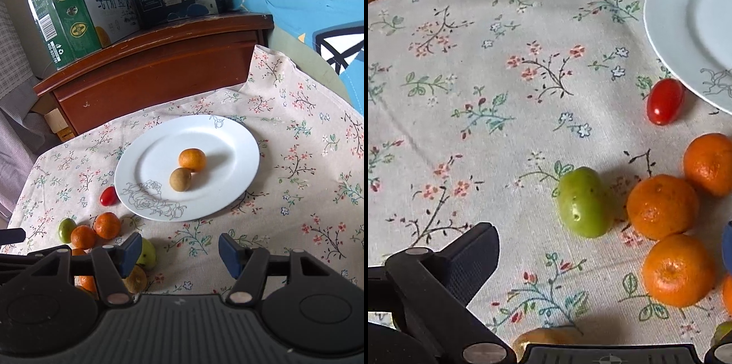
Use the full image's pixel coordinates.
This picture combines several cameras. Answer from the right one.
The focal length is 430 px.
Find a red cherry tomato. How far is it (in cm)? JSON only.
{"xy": [666, 100], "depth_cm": 24.6}
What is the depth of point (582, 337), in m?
0.183
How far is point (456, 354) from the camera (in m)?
0.060
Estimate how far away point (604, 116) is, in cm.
25.9
